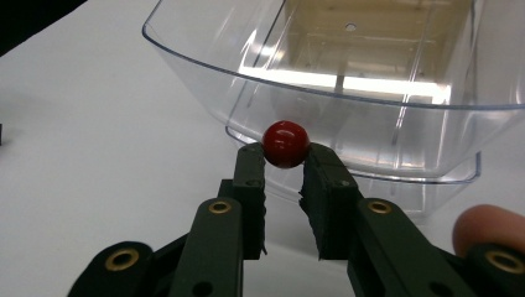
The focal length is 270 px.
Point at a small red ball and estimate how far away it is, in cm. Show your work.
Pixel: (285, 144)
Opposite edges: (261, 144), (308, 144)
Size in the image = 308 - 261 = 47 px
Physical size ≈ 2.0 cm
Depth = focal length × physical size / size in the image = 270 × 2.0 / 47 = 11.5 cm
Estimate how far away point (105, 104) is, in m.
0.293
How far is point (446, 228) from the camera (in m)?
0.159
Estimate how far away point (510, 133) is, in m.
0.193
